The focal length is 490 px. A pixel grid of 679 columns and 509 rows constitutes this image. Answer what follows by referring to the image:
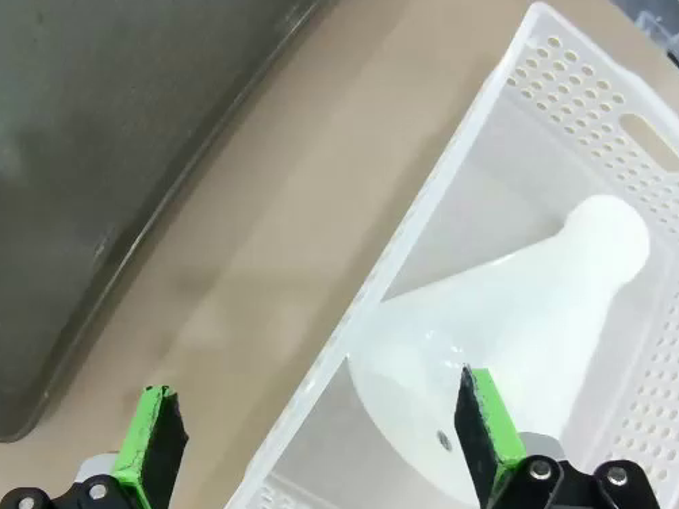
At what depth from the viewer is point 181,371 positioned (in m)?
0.23

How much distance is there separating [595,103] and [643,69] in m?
0.14

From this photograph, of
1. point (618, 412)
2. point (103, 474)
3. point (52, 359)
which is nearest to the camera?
point (103, 474)

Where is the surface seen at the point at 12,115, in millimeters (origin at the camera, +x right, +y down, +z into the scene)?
(-183, -81, 226)

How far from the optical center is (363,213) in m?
0.26

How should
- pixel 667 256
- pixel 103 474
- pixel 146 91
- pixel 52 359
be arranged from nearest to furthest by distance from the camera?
pixel 103 474
pixel 52 359
pixel 146 91
pixel 667 256

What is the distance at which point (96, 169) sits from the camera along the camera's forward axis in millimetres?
234

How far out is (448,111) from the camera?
28.1 cm

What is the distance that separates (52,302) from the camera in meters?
0.22

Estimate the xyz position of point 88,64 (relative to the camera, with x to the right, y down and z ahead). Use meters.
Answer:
(-0.141, -0.110, 0.238)

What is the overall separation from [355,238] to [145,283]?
0.11 meters

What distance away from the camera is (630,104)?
0.768 ft

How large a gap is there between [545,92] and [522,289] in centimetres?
13.5

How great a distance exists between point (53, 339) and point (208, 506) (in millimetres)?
121

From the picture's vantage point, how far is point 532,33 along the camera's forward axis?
0.741 feet

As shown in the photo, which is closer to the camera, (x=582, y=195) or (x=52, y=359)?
(x=52, y=359)

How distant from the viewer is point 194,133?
0.25 metres

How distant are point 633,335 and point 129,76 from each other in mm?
357

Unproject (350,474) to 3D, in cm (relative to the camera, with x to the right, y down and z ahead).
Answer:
(0.7, 11.7, 24.4)

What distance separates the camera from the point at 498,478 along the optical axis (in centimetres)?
9.6

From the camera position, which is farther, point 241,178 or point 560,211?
point 560,211

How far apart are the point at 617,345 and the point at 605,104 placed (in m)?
0.15
